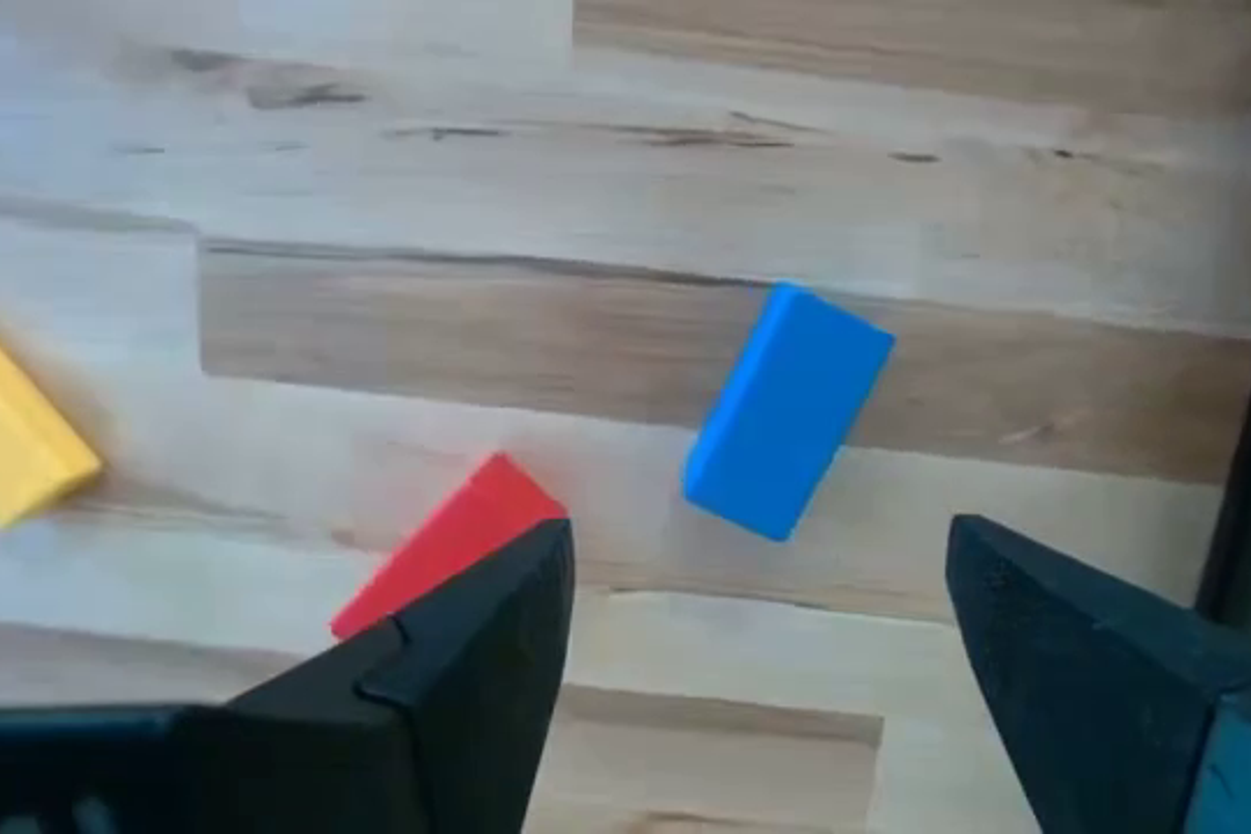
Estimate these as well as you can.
### Which one, the yellow bar or the blue block seen at (x=814, y=355), is not the rightmost of the two?
(a) the blue block
(b) the yellow bar
b

### Suppose the arm on whichever side of the frame is closer handles the yellow bar. Is that the left-side arm?
(a) no
(b) yes
b

### Where, left or right, would the blue block seen at (x=814, y=355) be in a top-bottom flipped copy of the picture?
(a) left
(b) right
b

